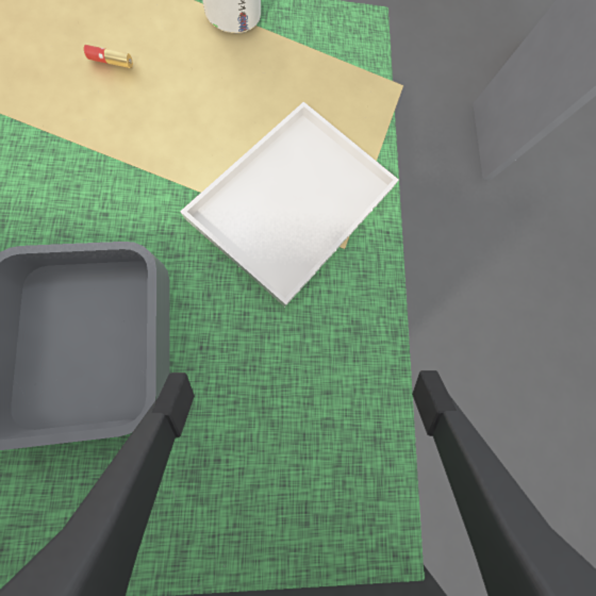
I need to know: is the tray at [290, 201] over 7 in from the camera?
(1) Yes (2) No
(1) Yes
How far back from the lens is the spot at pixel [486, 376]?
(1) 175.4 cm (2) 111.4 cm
(2) 111.4 cm
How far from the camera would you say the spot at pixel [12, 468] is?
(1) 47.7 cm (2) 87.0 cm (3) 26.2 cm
(3) 26.2 cm
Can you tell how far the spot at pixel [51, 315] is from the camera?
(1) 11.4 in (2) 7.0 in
(1) 11.4 in
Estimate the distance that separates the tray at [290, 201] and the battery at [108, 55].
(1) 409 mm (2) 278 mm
(2) 278 mm
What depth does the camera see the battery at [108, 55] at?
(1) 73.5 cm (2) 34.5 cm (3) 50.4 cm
(2) 34.5 cm
